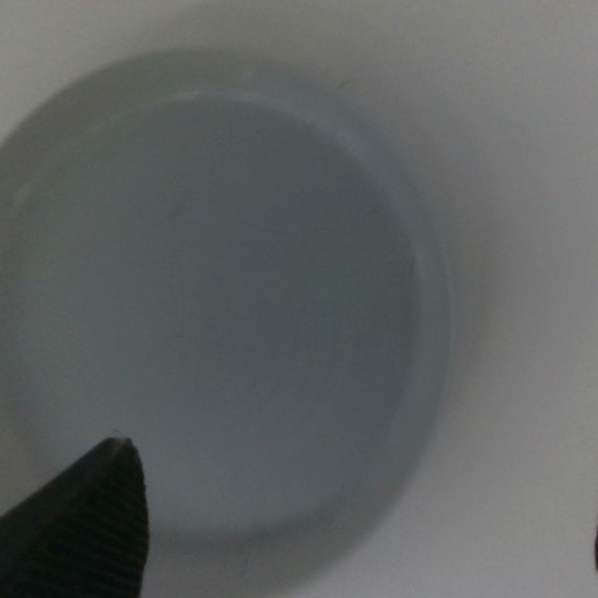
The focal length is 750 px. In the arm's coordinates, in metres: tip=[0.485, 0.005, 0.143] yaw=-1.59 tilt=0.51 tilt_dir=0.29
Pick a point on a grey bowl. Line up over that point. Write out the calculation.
Grey bowl: at (200, 299)
Spot straight below the gripper: (418, 450)
Gap right in the image ≈ -0.078 m
Gap up in the image ≈ 0.054 m
Image right, in the arm's axes = (cos(yaw), sin(yaw)) = (cos(-1.59), sin(-1.59)) = (-0.019, -1.000)
Image up, in the arm's axes = (-sin(yaw), cos(yaw)) = (1.000, -0.019)
Move = gap right × image right + gap up × image up = -0.078 × (-0.019, -1.000) + 0.054 × (1.000, -0.019) = (0.055, 0.077) m
Target = tip + move = (0.485, 0.005) + (0.055, 0.077) = (0.540, 0.082) m
Distance to move = √(0.055² + 0.077²) = 0.095 m
Lined up to begin with (within 0.02 m)? 0.095 ≥ 0.02, so no
